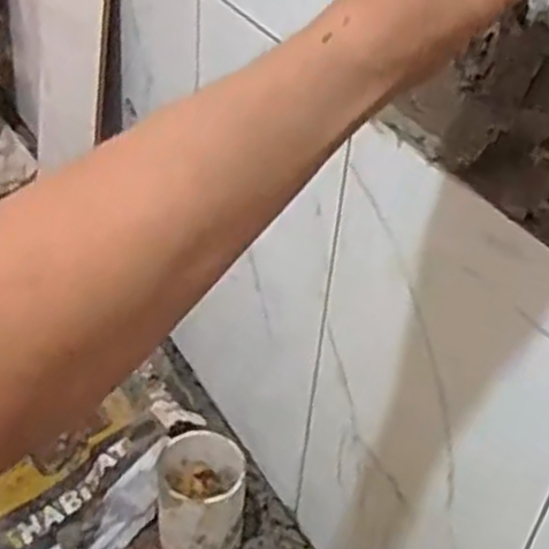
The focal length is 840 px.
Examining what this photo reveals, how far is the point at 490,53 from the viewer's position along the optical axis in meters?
0.480

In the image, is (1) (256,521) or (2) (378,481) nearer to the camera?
(2) (378,481)

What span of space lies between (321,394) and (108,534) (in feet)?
1.062

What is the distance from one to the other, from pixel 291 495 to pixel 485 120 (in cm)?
54.0

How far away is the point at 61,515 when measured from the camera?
0.915 metres

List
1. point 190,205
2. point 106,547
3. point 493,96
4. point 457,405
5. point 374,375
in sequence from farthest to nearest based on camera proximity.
point 106,547 → point 374,375 → point 457,405 → point 493,96 → point 190,205

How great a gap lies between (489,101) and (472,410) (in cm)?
21.0

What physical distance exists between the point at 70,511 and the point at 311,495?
27.6 centimetres

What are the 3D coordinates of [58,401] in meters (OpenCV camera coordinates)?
(-0.079, 0.047, 0.303)

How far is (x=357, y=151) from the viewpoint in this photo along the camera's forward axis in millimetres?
609

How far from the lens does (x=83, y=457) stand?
96.5 centimetres

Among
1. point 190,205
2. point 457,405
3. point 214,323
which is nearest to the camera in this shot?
point 190,205

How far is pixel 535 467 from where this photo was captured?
0.532m

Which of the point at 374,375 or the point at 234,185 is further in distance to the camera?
the point at 374,375

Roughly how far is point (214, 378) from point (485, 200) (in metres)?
0.605

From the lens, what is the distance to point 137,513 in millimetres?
925

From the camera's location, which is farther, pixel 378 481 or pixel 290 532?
pixel 290 532

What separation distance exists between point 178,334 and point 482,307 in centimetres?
63.7

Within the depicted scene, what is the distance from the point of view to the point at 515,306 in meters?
0.507

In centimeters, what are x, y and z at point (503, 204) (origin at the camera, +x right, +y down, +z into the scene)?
(13.3, -4.0, 49.4)

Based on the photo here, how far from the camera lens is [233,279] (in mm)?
1049

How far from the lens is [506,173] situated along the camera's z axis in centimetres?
48.7

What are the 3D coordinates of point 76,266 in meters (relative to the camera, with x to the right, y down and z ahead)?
(-0.069, -0.003, 0.288)
